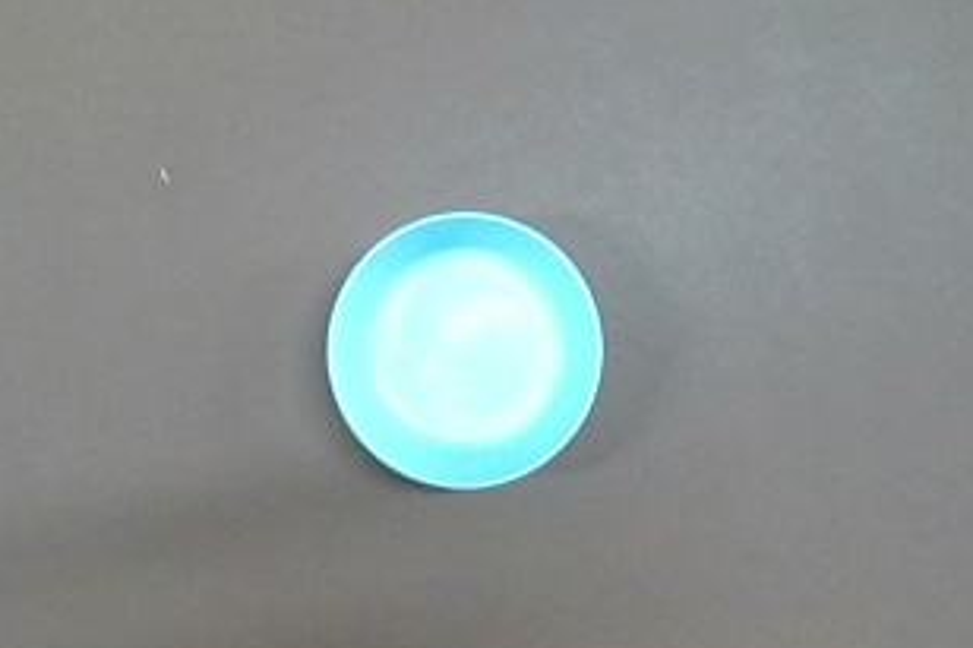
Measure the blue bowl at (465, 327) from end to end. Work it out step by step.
True span: about 12.5 cm
Edge pixels: (465, 213), (465, 488)
Span in pixels = 488 - 213 = 275 px
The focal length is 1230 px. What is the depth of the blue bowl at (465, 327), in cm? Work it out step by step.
Depth = focal length * true span / span in pixels = 1230 * 12.5 / 275 = 55.9 cm
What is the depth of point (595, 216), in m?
0.566
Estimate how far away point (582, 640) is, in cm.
59.3
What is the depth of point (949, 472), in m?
0.576
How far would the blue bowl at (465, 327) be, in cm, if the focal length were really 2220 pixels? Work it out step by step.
Depth = focal length * true span / span in pixels = 2220 * 12.5 / 275 = 100.9 cm
